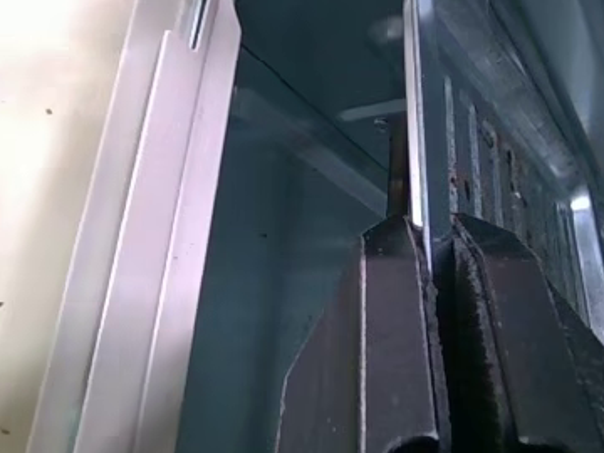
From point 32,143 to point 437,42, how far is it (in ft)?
0.299

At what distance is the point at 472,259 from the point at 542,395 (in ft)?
0.068

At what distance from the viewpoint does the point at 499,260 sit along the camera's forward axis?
0.252ft

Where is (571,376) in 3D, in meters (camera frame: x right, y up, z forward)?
(0.026, -0.014, 0.063)

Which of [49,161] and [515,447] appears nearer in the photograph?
[515,447]

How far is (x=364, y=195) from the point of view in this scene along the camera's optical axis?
26.1cm

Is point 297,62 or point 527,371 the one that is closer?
point 527,371

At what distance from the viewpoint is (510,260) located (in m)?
0.077

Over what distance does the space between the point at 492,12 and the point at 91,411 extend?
12.2 cm

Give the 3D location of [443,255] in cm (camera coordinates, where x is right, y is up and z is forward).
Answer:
(1.8, -0.4, 8.4)

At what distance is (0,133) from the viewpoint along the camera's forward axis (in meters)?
0.145

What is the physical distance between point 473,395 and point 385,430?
1.2 centimetres

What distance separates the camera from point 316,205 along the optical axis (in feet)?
0.833

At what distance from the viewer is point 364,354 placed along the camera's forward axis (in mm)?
65

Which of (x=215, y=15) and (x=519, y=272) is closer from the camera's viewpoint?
(x=519, y=272)

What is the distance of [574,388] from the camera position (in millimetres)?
62

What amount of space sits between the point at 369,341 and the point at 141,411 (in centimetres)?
7.1

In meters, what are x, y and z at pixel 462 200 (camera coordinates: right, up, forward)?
(0.030, 0.005, 0.121)

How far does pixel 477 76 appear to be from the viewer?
15.2 cm

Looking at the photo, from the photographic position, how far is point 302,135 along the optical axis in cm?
22.4

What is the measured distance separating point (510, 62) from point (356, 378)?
12.8 centimetres
